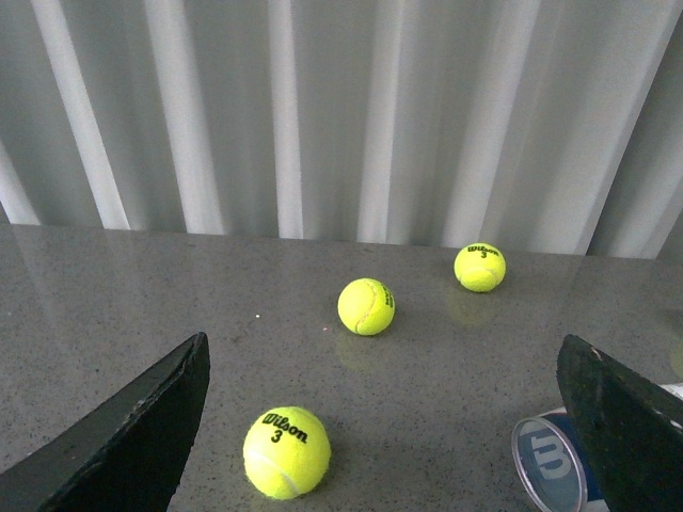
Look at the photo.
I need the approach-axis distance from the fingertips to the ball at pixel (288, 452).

120 millimetres

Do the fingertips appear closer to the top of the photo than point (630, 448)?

yes

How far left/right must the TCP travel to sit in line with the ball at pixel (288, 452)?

47 millimetres left

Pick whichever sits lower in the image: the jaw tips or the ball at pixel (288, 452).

the ball at pixel (288, 452)

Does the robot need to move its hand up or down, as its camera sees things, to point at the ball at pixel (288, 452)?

down

